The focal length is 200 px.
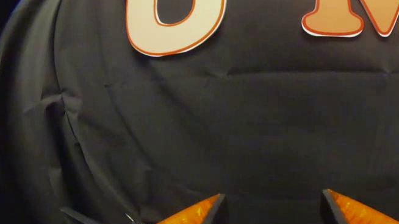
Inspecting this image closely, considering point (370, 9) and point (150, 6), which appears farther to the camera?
point (150, 6)

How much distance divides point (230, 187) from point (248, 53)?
14.17 inches

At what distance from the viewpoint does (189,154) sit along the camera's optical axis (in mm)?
469

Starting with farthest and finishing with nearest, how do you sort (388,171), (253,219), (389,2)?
(253,219) > (388,171) > (389,2)

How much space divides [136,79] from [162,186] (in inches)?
14.02

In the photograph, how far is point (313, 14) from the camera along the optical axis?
26.2cm

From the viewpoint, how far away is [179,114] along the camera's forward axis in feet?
1.440

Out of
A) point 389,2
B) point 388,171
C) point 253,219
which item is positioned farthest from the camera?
point 253,219

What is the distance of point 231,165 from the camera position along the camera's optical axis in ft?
1.421

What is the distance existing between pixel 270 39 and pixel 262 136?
217mm

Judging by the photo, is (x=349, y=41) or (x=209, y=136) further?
(x=209, y=136)

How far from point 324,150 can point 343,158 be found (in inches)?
2.04

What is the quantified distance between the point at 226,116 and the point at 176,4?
0.292m

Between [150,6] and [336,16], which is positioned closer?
[336,16]

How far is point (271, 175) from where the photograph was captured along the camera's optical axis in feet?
1.314

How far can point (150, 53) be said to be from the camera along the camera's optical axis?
0.416 metres

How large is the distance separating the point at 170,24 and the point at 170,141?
0.991 ft

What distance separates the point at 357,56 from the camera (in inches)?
9.95

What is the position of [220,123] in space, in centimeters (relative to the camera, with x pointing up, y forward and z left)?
(-2.6, 40.4, -4.3)

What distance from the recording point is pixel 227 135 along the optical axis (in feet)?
1.336

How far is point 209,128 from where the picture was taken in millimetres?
419

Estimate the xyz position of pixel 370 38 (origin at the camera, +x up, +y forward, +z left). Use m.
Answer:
(0.163, 0.229, -0.290)

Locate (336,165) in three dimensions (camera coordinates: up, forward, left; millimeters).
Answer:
(-137, 332, -284)
